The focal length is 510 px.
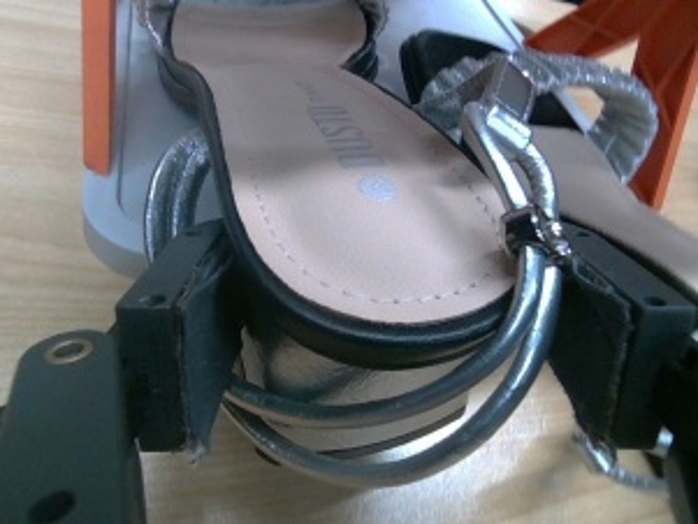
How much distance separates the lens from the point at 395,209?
0.325ft

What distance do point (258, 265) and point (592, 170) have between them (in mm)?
179

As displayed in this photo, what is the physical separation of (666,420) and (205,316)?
7.2 cm

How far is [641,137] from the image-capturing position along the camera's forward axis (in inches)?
8.64

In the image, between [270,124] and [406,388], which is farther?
[270,124]

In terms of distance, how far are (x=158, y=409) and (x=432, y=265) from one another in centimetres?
5.0

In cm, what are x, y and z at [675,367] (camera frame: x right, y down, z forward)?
(4.7, 1.5, 7.2)

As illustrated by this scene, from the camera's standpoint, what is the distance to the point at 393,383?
86 mm

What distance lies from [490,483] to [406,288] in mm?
84

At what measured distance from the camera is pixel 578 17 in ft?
0.903

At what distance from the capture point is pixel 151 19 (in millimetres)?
190

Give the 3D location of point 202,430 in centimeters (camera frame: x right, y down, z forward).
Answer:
(-2.3, 2.7, 8.0)

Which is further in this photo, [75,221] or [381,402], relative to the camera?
[75,221]

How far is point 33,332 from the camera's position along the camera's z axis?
0.410 feet

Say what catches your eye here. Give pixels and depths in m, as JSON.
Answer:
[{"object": "looped silver ankle strap", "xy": [506, 335], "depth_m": 0.080}]

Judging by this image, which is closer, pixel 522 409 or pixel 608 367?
pixel 608 367

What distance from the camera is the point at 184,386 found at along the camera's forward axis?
0.074 meters

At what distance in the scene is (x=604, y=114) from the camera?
236mm
